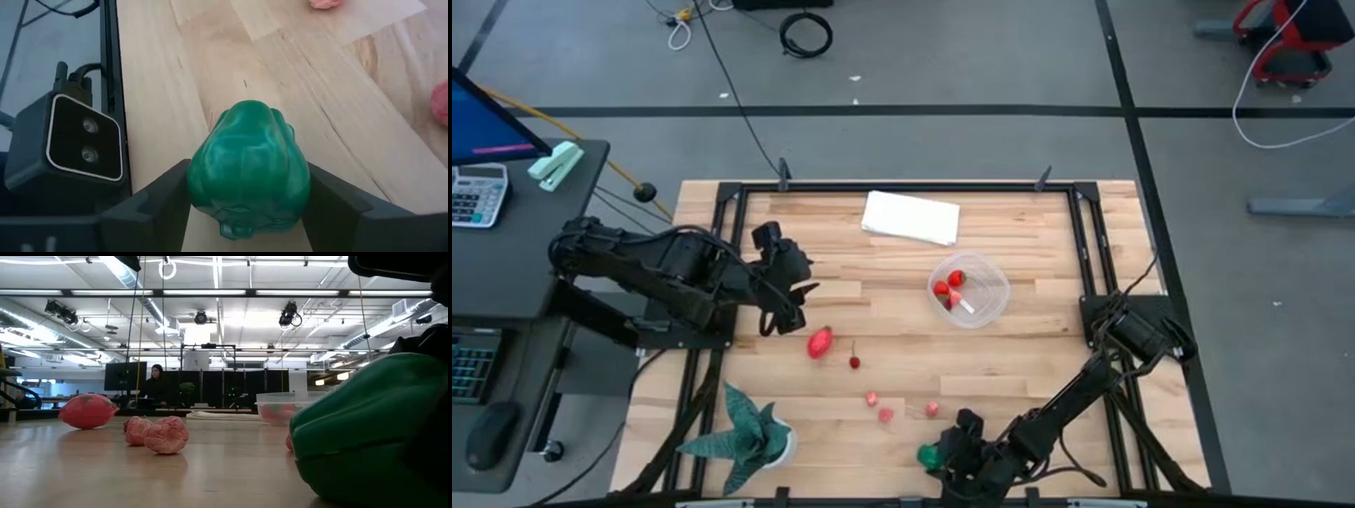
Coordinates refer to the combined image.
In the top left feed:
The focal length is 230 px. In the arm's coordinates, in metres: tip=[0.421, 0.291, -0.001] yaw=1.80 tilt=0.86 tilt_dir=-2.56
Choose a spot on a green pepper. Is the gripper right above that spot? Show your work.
Green pepper: at (248, 164)
Going straight down, the gripper lands at: (244, 165)
Error right in the image ≈ 0.012 m
Error up in the image ≈ -0.010 m
Image right, in the arm's axes = (cos(yaw), sin(yaw)) = (cos(1.80), sin(1.80)) = (-0.227, 0.974)
Image up, in the arm's axes = (-sin(yaw), cos(yaw)) = (-0.974, -0.227)
Move = error right * image right + error up * image up = 0.012 * (-0.227, 0.974) + (-0.010) * (-0.974, -0.227) = (0.007, 0.014) m
New position = tip + move = (0.421, 0.291) + (0.007, 0.014) = (0.428, 0.305) m
Distance to move = sqrt(0.007^2 + 0.014^2) = 0.016 m
Lined up (within 0.02 m)? 0.016 < 0.02, so yes
